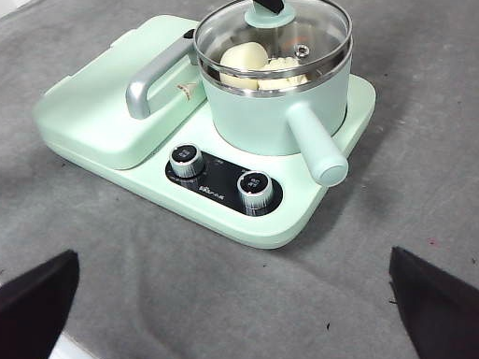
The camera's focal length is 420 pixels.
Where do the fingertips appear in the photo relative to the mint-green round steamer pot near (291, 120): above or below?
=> below
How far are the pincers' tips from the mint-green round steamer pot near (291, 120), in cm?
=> approximately 28.0 cm
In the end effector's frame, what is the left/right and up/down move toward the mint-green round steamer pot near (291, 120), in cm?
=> 5.4 cm right; 3.3 cm down
